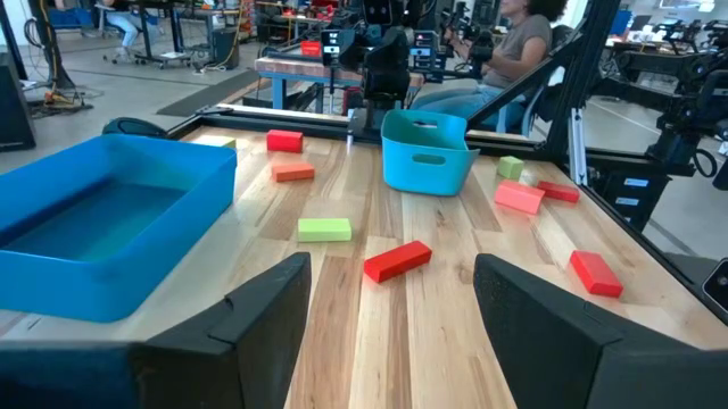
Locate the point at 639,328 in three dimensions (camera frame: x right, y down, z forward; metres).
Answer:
(0.049, 0.022, 0.065)

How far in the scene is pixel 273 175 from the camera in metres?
0.573

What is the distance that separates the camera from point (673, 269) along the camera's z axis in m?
0.432

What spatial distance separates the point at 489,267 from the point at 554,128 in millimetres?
729

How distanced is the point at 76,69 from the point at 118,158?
5.360 meters

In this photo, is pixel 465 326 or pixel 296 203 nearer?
pixel 465 326

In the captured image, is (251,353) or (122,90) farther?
(122,90)

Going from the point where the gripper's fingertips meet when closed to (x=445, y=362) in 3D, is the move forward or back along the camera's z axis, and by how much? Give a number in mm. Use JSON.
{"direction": "forward", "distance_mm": 183}

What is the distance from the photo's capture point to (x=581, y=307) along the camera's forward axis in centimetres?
7.3

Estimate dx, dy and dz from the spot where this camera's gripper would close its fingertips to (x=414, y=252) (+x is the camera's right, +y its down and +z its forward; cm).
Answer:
(4.2, 3.0, 28.9)

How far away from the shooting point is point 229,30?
4.435 meters

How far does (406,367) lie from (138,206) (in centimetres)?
38.0

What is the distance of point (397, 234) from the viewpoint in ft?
1.489

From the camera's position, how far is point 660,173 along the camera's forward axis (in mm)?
744

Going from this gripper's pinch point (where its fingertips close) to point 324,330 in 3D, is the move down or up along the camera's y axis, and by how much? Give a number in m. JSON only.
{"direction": "down", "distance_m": 0.084}

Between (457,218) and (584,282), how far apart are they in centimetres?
16.8

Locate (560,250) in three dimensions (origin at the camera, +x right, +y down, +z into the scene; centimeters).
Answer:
(24.0, 5.3, 45.5)

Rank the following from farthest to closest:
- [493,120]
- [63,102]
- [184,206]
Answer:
[63,102] > [493,120] > [184,206]

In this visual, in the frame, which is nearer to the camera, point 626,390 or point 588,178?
point 626,390

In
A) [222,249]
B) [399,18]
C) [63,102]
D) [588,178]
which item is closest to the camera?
[222,249]

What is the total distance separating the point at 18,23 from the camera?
3.612 m

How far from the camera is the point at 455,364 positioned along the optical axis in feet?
0.960

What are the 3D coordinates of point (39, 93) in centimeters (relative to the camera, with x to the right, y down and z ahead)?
(-315.5, -110.1, 351.5)

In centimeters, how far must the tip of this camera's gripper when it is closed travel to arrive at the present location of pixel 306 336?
22.1

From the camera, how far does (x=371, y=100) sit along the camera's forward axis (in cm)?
72.2

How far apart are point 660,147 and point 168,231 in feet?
2.940

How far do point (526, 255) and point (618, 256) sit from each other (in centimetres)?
12.2
